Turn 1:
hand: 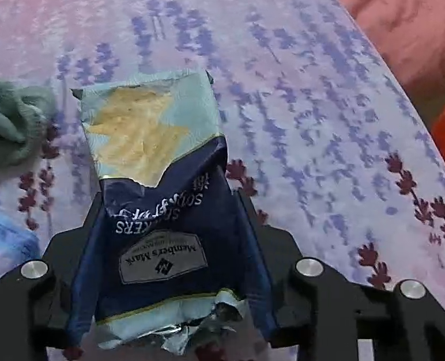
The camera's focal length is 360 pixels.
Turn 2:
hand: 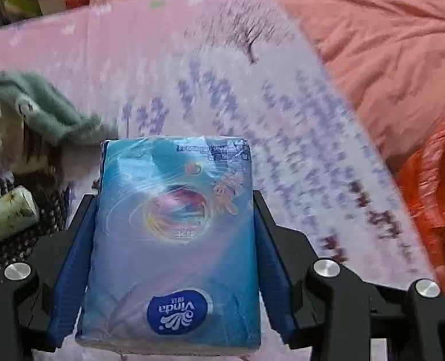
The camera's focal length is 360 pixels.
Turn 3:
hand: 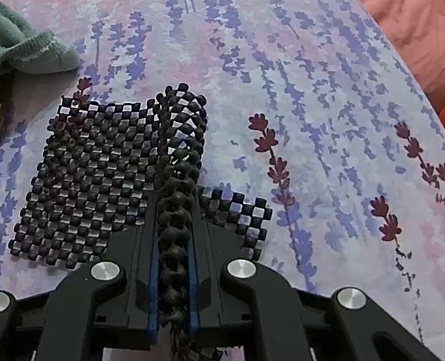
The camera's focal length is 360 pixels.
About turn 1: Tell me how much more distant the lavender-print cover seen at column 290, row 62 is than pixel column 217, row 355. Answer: by 54 millimetres
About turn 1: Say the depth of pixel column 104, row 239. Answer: 96 millimetres.
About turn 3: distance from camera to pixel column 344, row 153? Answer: The camera is 145 millimetres from pixel column 344, row 153.
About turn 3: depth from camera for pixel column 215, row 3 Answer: Estimated at 196 millimetres.
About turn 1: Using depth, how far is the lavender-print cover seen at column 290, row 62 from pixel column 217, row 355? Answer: I get 136 millimetres.
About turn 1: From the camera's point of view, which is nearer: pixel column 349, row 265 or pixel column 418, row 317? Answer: Looks like pixel column 418, row 317.
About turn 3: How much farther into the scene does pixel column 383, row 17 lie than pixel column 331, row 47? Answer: 392 millimetres.
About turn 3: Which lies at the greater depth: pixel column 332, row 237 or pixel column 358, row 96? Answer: Pixel column 358, row 96 sits farther back.
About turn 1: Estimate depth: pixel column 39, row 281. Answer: About 70 millimetres from the camera.
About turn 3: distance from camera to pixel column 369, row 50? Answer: I'd estimate 176 millimetres.
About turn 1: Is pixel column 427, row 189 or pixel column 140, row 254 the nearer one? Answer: Closer: pixel column 140, row 254
